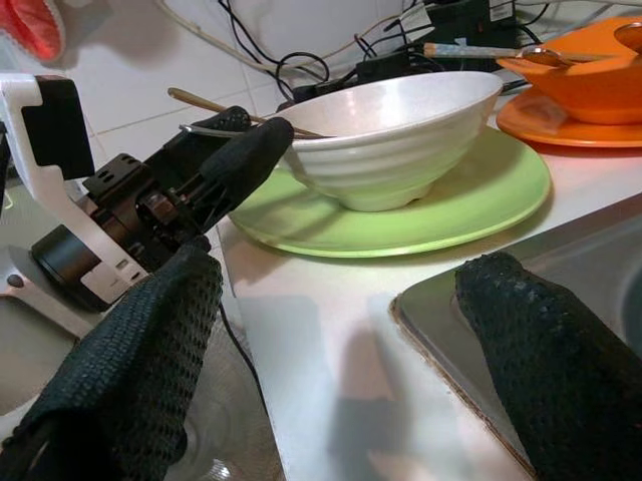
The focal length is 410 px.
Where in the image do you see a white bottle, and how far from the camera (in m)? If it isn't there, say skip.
skip
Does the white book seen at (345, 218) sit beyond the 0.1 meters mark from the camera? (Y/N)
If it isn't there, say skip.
skip
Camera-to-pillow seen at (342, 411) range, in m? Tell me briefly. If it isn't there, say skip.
skip
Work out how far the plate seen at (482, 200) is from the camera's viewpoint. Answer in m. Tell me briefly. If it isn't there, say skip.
I'd estimate 0.234 meters.
